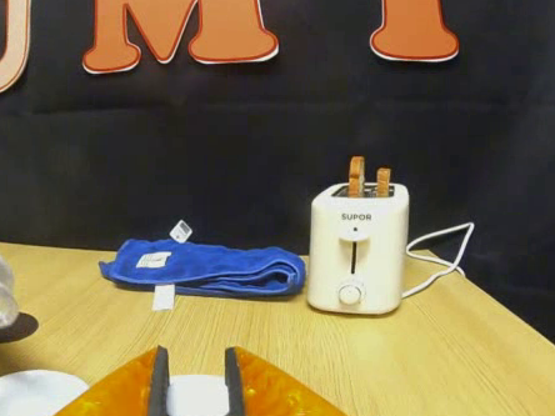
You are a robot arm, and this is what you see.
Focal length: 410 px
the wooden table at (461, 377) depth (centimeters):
31.8
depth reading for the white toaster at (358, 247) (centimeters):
45.5
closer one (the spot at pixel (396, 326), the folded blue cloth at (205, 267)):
spot at pixel (396, 326)
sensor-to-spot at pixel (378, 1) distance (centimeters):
54.6
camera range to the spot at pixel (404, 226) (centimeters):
44.9
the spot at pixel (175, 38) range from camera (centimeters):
60.5
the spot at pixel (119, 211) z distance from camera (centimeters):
71.5
